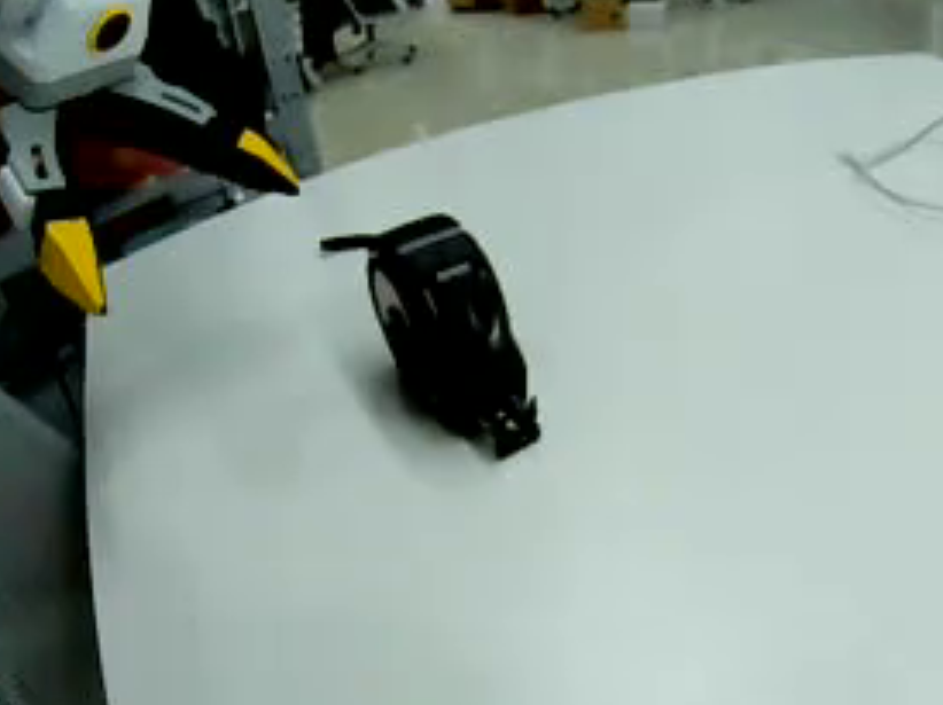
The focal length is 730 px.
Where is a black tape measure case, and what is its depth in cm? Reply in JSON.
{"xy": [431, 283], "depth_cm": 30.0}
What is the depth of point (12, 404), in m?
0.349
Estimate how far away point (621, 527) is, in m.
0.287
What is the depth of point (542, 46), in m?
3.380
